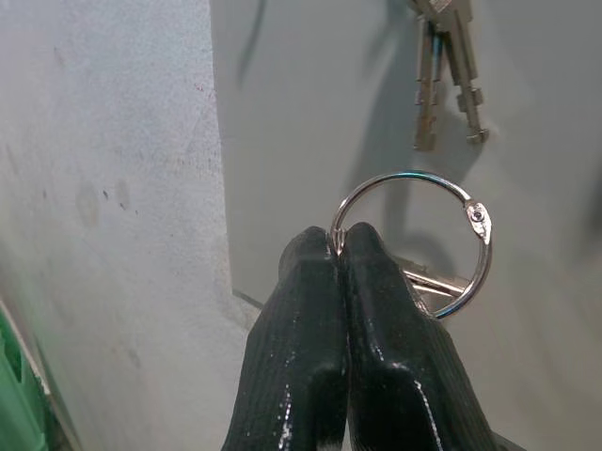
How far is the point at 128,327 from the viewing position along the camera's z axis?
38.3 cm

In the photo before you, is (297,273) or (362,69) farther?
(362,69)

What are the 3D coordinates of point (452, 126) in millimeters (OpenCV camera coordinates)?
(40, -25, 98)

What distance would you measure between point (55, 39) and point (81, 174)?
11.2 cm

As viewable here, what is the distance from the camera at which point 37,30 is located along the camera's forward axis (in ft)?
1.066

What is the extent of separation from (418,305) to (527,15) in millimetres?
68

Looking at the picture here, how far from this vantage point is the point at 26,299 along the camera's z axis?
3.023 feet

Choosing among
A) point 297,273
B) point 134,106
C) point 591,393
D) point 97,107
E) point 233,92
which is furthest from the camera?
point 97,107

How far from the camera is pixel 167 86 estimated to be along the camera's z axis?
0.200 meters

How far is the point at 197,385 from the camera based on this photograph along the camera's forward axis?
0.292 metres

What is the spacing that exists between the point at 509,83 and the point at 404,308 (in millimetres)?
61

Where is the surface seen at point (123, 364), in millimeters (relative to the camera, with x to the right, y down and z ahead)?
(-205, 166, 444)

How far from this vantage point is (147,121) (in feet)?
0.747

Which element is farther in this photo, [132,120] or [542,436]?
[132,120]

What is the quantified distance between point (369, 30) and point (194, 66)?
0.100 m

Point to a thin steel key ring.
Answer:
(415, 241)

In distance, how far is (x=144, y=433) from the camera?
0.467m

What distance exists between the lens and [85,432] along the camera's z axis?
84.9cm
